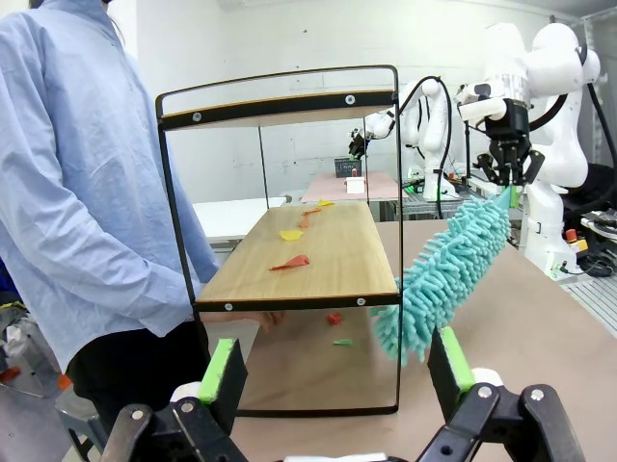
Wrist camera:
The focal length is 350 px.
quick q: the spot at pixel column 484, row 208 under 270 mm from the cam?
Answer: no
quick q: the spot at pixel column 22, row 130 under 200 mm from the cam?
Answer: no
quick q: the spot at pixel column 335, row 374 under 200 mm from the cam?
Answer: no
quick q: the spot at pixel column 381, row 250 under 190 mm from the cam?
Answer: no
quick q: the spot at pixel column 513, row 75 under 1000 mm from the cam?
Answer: yes
